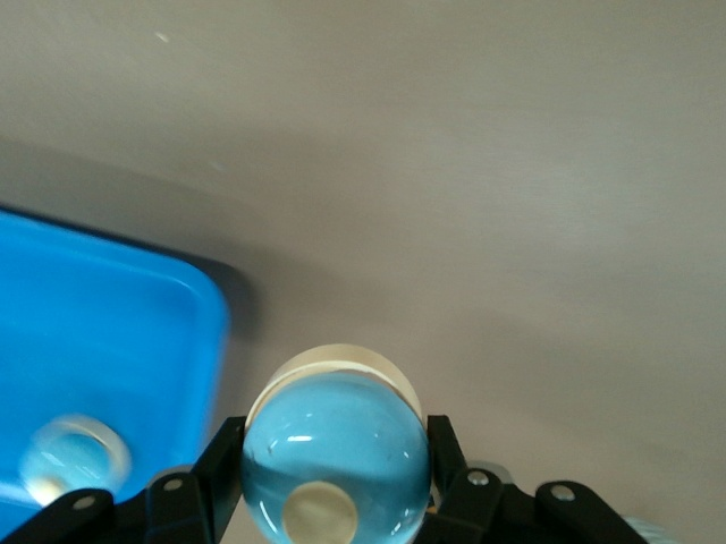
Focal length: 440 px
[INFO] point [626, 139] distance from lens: 27.8 cm
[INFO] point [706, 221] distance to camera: 28.9 cm
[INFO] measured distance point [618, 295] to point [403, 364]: 15.8 cm
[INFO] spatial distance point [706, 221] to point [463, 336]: 17.7 cm
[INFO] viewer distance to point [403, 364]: 31.8 cm
